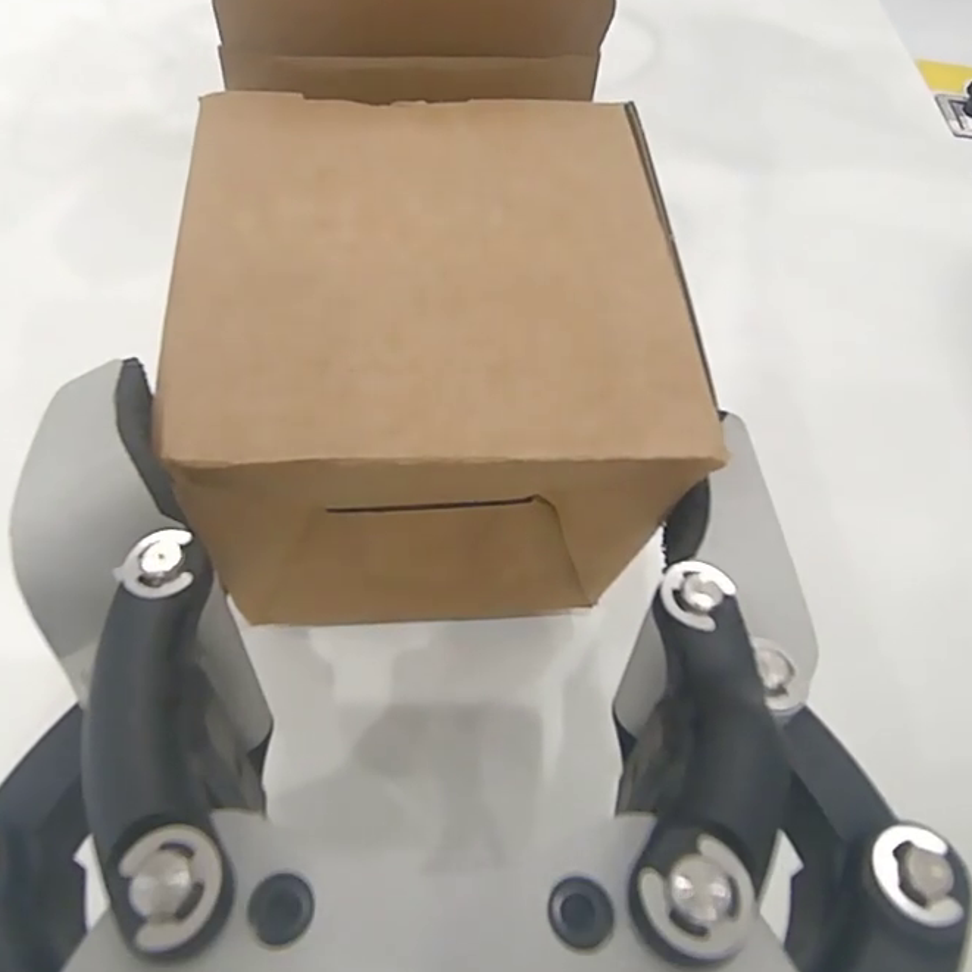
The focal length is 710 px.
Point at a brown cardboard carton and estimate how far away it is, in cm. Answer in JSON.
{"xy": [437, 378], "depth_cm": 10.1}
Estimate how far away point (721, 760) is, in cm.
7.1
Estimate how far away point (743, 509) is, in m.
0.101
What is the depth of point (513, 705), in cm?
15.9
